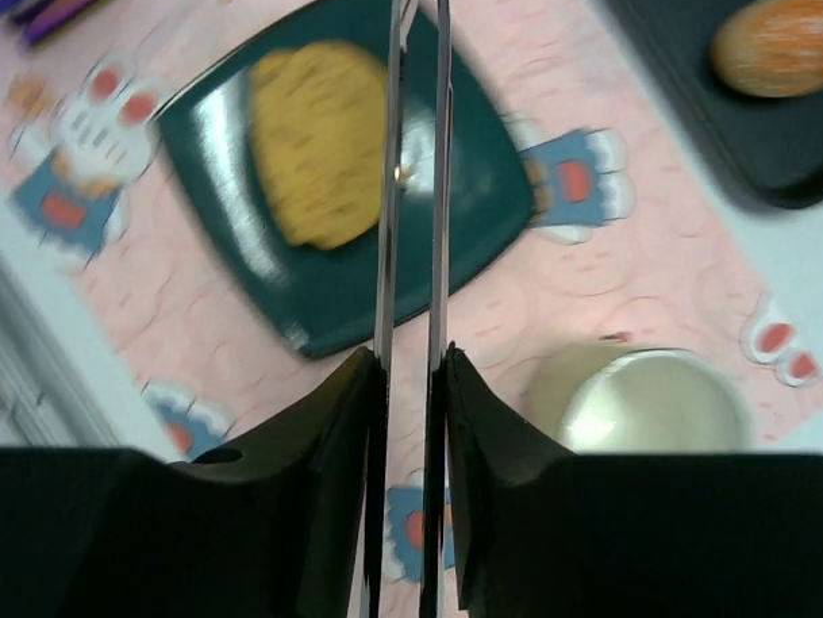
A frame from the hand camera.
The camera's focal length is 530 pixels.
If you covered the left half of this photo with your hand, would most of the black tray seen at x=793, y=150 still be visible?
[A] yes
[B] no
[A] yes

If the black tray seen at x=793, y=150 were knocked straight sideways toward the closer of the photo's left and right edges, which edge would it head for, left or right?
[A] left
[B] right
[B] right

